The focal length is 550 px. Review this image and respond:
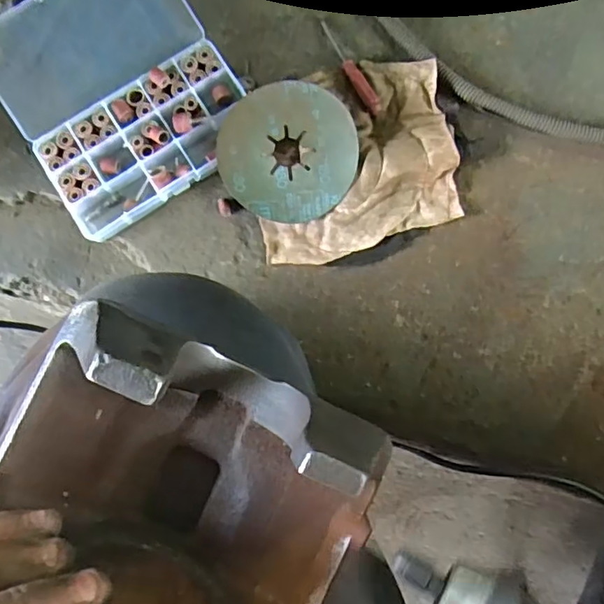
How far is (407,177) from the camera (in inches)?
17.49

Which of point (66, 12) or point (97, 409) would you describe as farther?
point (66, 12)

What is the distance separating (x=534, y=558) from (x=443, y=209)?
44.2cm

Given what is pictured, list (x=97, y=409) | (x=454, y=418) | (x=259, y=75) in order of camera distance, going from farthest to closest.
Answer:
(x=259, y=75), (x=454, y=418), (x=97, y=409)

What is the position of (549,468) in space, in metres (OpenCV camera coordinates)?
(0.189, 0.127, 0.419)

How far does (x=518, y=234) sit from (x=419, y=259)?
0.082 metres

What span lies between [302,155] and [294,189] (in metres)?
0.029

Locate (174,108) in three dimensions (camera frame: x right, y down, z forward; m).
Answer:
(-0.105, -0.160, 0.451)

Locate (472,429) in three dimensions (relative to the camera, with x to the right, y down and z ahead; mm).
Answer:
(134, 100, 429)

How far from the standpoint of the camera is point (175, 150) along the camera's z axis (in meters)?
0.445

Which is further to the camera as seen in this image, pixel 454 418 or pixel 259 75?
pixel 259 75

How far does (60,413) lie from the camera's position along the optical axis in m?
0.187

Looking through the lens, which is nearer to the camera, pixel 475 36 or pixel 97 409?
pixel 97 409

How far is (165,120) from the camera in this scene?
17.67 inches

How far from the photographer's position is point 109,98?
1.479ft

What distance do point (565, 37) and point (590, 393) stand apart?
0.296 metres

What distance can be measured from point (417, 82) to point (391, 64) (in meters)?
0.028

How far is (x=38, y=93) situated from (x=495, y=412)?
0.455 metres

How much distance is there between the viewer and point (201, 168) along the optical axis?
0.442 m

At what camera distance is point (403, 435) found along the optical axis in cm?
43.7

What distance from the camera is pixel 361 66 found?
0.457 m

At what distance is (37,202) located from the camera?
47.2 cm

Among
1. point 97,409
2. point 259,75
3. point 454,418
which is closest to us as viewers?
point 97,409
